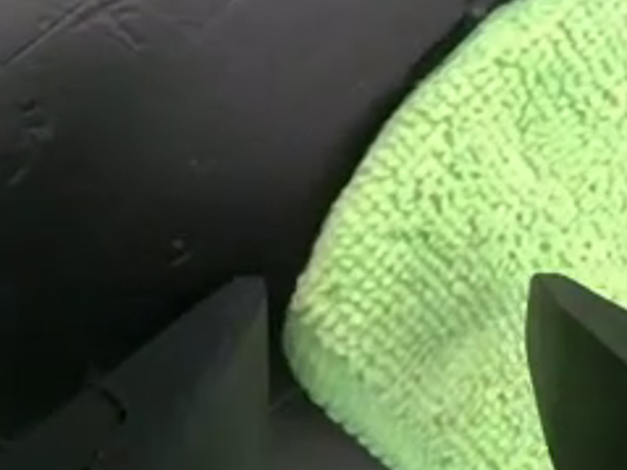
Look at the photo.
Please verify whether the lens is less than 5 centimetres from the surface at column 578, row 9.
No
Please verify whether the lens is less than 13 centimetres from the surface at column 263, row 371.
Yes
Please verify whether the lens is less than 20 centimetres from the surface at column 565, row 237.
Yes
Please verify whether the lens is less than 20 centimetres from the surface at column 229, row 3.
Yes
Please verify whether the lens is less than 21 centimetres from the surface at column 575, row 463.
Yes
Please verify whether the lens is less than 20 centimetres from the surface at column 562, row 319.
Yes
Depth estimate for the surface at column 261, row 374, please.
Approximately 9.7 centimetres
